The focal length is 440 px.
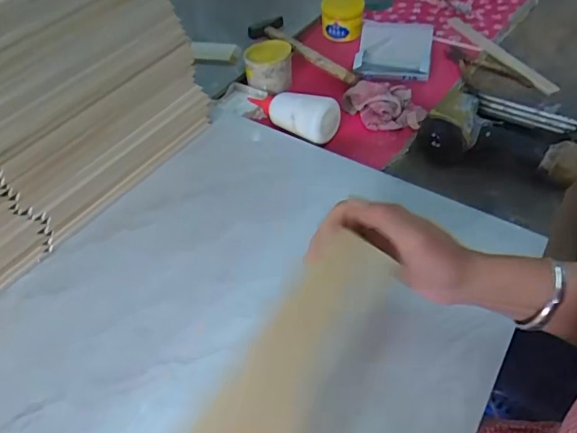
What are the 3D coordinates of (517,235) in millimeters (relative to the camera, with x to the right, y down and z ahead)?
(259, 21, 499)

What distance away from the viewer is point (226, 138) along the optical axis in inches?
24.98

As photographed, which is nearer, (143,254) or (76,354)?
(76,354)

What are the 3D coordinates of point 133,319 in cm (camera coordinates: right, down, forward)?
(-15.7, 10.4, 44.8)

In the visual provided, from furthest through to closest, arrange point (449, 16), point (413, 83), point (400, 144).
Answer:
1. point (449, 16)
2. point (413, 83)
3. point (400, 144)

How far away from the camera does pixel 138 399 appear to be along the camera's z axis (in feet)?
1.296

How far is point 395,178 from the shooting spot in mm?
558

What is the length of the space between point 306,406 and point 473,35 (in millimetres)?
741

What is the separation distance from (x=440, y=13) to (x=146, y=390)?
81.7 centimetres

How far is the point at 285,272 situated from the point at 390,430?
0.604 ft

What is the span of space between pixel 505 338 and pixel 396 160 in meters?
0.275

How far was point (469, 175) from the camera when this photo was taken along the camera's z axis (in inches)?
22.40

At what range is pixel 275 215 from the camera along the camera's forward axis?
54.1 centimetres

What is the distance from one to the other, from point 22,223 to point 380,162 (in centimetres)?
45.4

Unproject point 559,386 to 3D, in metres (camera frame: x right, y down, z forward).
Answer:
(0.507, 0.318, 0.824)

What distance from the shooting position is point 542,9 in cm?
82.4

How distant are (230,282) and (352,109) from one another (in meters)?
0.355

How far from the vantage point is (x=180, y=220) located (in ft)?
1.755

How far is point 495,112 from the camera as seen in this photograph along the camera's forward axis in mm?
610

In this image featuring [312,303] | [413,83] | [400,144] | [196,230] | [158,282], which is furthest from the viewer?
[413,83]

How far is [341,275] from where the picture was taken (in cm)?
35.1

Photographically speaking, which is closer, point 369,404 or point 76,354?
point 369,404

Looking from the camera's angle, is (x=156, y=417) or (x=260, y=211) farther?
(x=260, y=211)
